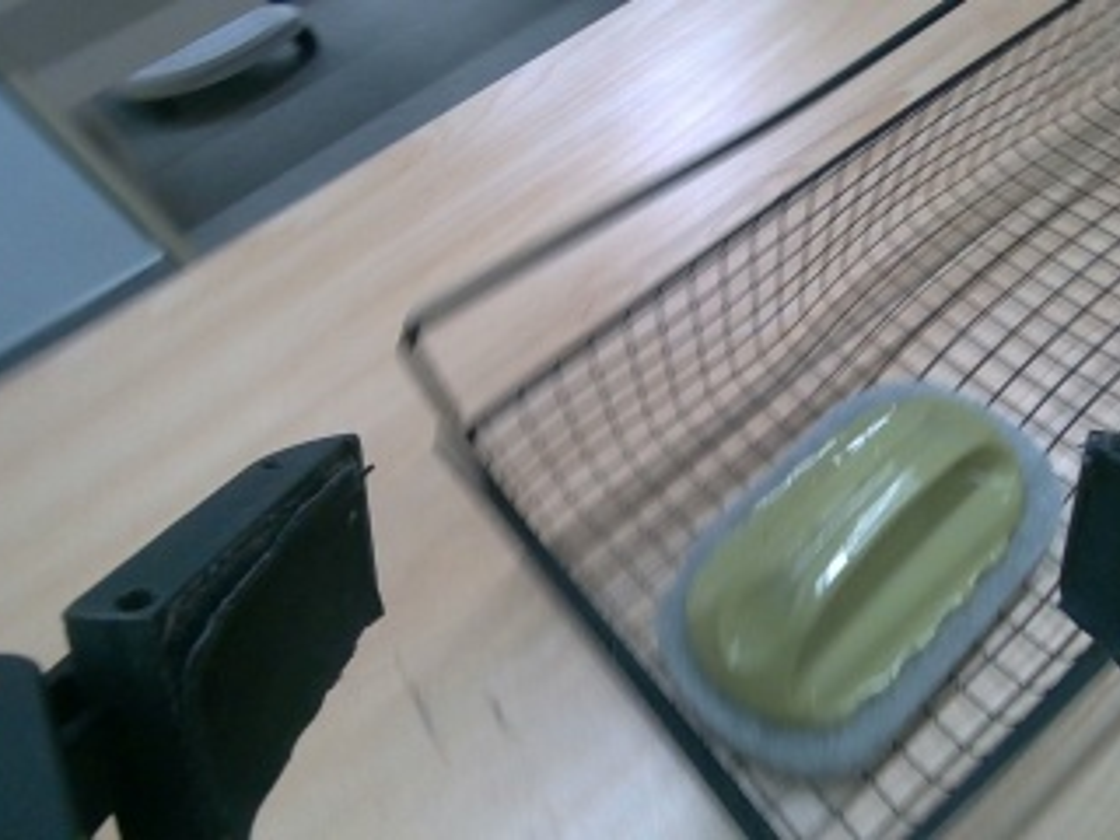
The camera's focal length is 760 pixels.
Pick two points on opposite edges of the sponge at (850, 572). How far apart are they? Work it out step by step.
Real size ≈ 12.7 cm
Edge pixels: (717, 732), (986, 410)
Apparent size = sqrt((986 - 717)^2 + (732 - 410)^2) = 420 px
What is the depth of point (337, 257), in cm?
38.3
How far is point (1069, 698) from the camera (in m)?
0.208
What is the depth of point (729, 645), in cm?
20.5
